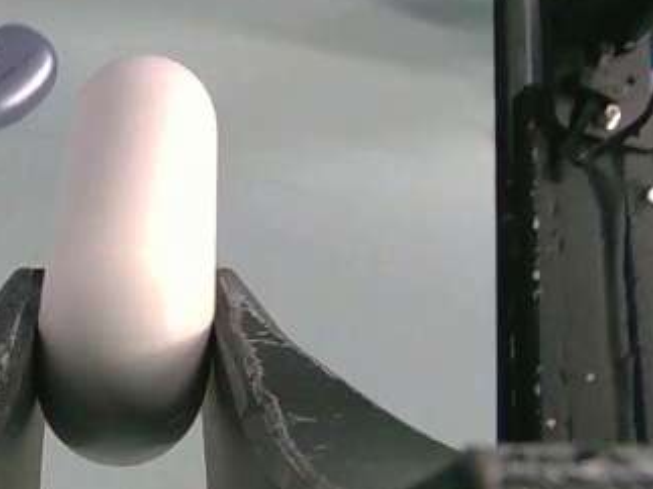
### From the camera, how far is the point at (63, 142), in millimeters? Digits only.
457

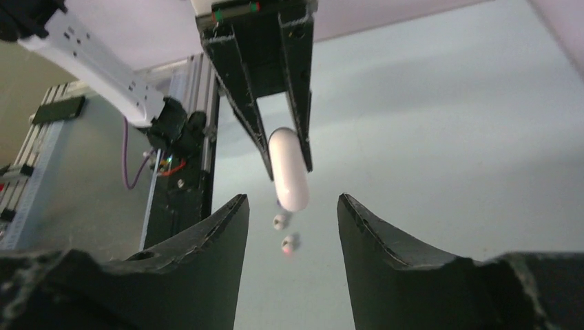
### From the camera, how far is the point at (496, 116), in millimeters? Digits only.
527

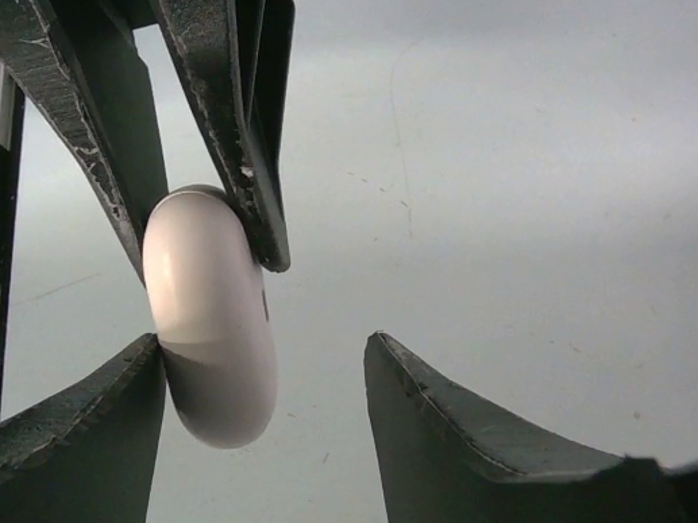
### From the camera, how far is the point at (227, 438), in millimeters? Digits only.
137

